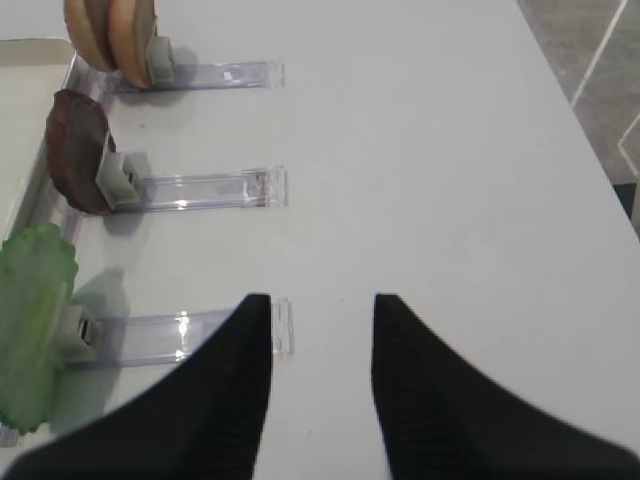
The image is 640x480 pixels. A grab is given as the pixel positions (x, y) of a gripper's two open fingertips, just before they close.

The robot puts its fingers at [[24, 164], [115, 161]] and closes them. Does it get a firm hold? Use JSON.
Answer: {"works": true}

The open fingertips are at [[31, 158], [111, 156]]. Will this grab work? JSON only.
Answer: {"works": true}

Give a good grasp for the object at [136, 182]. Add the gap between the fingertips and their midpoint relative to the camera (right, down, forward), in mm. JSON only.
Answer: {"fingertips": [[37, 140], [117, 148]], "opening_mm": 59, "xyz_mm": [-174, -56, 348]}

